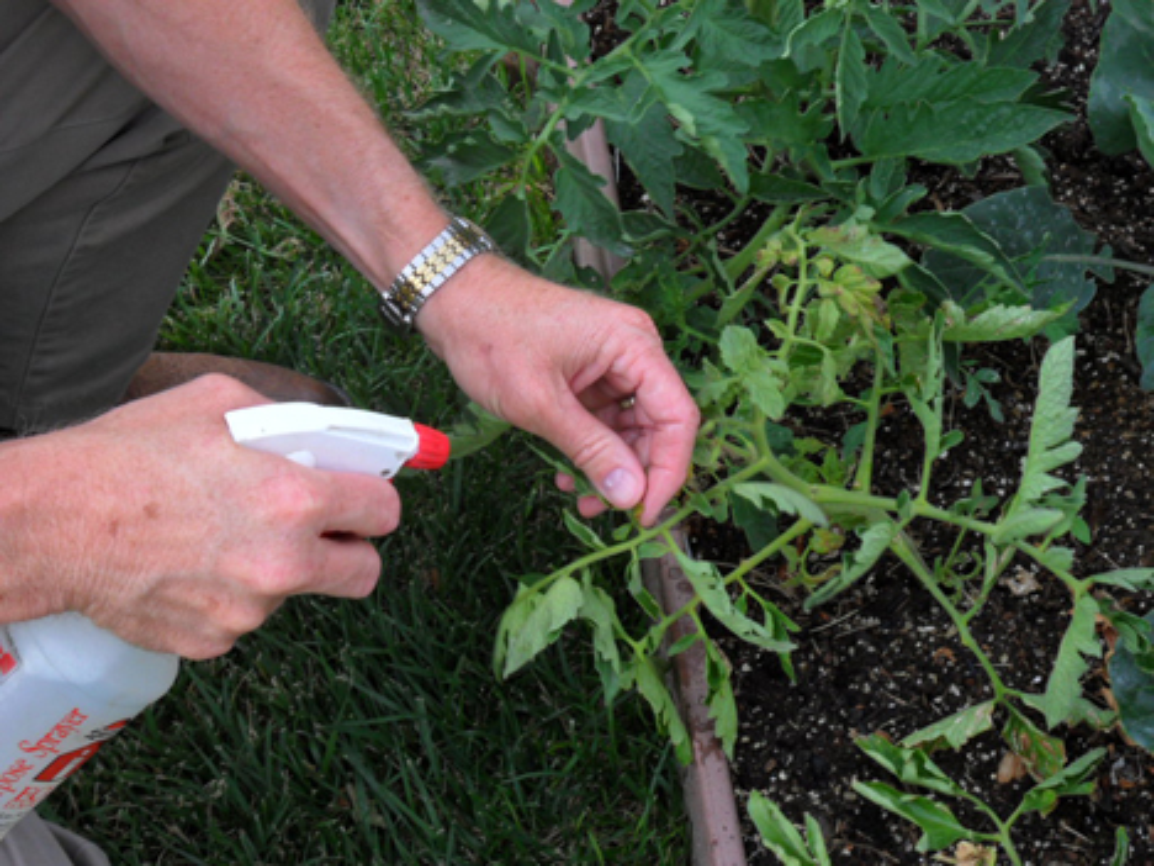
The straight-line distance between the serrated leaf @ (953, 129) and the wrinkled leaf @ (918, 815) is 348mm.
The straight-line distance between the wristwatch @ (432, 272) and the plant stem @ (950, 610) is 325mm.
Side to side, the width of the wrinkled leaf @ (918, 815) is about 26mm.
